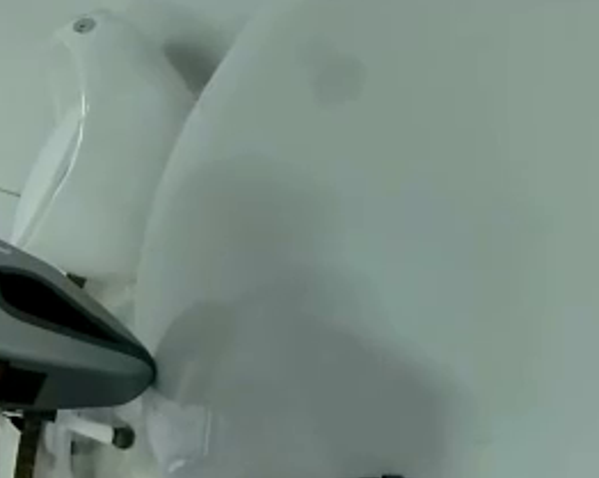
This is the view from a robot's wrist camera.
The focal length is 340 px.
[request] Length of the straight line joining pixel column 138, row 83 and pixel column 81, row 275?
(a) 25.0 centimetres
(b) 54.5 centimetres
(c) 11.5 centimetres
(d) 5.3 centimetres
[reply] (b) 54.5 centimetres
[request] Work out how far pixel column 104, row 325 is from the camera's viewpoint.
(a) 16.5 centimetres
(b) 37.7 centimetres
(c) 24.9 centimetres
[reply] (a) 16.5 centimetres
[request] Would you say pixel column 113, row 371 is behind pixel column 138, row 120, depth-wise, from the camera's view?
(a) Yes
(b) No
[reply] (b) No
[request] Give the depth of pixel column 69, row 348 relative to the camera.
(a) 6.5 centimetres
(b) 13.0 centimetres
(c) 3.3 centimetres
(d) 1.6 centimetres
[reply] (b) 13.0 centimetres
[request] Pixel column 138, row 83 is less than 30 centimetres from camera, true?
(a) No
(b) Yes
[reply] (a) No
